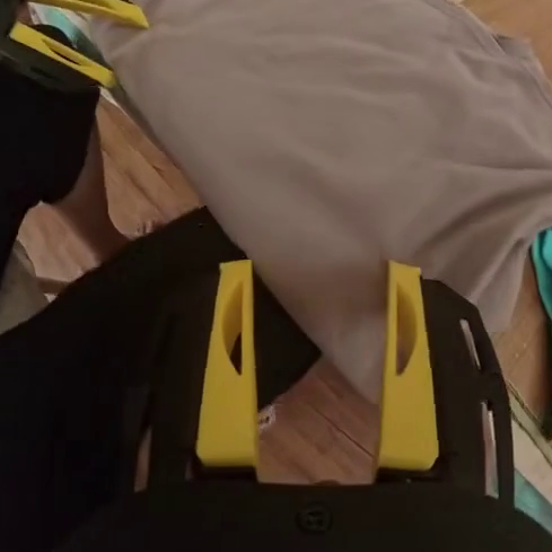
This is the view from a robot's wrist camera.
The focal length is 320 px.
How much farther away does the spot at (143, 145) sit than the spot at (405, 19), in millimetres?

705

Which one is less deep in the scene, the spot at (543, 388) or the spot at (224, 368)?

spot at (224, 368)

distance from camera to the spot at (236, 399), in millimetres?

73

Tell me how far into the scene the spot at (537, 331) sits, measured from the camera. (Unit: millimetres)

186

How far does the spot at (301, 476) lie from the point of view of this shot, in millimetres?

710

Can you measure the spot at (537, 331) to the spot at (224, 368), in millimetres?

236

